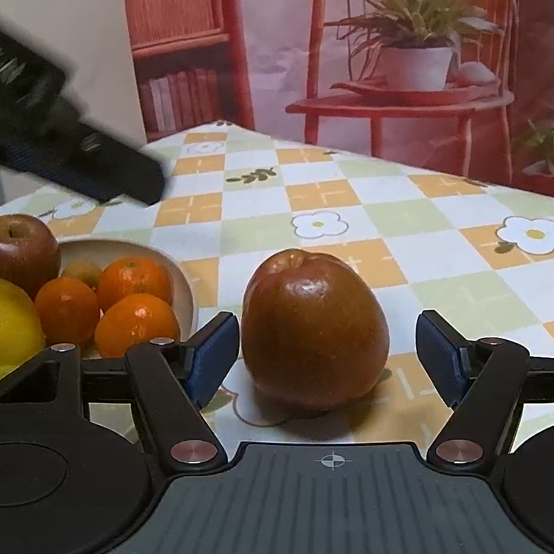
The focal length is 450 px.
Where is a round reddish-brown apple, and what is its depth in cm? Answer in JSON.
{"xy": [316, 329], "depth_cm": 15.7}
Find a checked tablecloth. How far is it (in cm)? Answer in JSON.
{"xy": [469, 256], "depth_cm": 27.6}
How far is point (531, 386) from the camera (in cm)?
8.3
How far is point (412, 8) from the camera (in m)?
0.760
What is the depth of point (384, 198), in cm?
36.1
